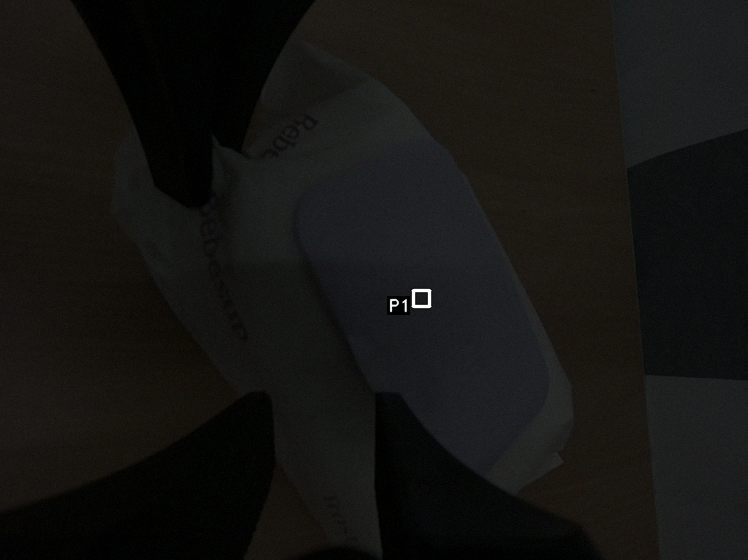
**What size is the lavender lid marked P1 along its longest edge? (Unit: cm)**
11.0 cm.

